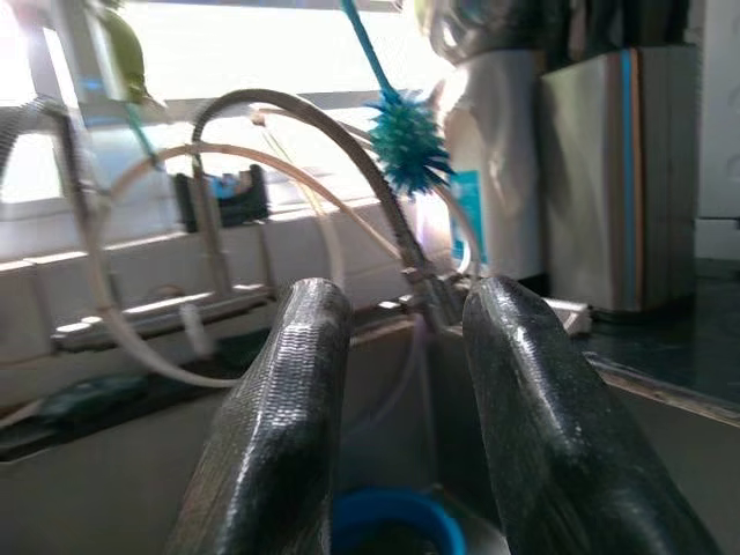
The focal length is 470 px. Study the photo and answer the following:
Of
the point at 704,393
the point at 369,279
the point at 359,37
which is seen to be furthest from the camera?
the point at 369,279

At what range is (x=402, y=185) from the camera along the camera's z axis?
354 mm

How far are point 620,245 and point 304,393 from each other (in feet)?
1.324

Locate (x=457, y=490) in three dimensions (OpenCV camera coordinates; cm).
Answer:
(9.3, 23.8, 51.2)

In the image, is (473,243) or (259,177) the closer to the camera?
(473,243)

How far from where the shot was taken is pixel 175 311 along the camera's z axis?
392 millimetres

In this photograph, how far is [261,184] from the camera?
0.476m

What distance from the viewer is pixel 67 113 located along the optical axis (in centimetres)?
33.8

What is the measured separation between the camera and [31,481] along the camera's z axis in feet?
1.115

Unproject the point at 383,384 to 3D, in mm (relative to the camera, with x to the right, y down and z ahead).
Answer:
(9, 115, 498)

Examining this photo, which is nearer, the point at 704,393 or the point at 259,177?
the point at 704,393

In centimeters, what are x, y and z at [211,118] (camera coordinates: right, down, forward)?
(-14.1, -13.8, 38.9)

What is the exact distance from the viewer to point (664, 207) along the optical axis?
0.393 m

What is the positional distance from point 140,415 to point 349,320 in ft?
1.154

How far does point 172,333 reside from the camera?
39.5 centimetres

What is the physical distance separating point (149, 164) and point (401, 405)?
34.9 centimetres

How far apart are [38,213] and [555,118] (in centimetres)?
47.9

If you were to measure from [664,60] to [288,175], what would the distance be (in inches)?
13.05

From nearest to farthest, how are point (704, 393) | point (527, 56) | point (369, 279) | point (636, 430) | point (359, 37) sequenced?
point (636, 430) < point (704, 393) < point (359, 37) < point (527, 56) < point (369, 279)

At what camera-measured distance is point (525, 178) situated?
17.59 inches

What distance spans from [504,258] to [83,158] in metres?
0.392

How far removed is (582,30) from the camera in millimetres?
380
